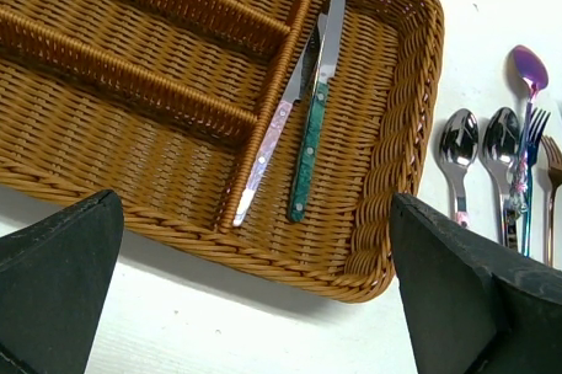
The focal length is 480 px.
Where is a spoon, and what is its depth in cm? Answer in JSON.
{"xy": [503, 133], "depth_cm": 45.9}
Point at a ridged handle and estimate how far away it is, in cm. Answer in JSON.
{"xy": [306, 161], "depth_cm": 38.8}
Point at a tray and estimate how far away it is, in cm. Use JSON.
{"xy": [101, 14], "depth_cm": 39.8}
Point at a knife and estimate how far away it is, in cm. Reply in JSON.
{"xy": [325, 65], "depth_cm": 40.6}
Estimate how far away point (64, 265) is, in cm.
10.9
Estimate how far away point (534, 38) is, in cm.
54.2
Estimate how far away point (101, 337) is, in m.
0.335
